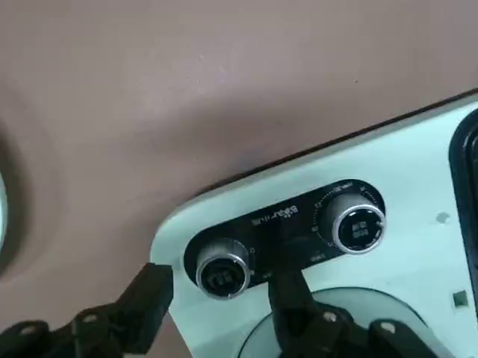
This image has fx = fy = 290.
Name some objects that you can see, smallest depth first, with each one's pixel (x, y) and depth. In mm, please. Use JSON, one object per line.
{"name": "white round object", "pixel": [365, 306], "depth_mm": 187}
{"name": "white round object", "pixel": [3, 195], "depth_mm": 208}

